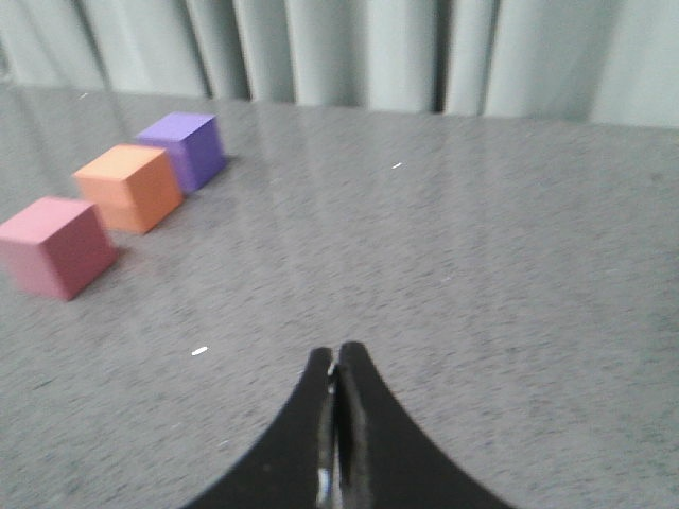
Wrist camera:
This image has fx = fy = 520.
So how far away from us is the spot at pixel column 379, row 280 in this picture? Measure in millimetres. Around 409 mm
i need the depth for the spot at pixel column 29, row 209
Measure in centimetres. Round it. Around 45 cm
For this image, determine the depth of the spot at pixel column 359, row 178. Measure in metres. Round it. Around 0.54 m
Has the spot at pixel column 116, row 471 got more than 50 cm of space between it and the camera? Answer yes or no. No
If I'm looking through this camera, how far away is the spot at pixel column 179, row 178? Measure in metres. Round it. Around 0.56 m
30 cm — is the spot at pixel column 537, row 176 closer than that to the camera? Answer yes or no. No
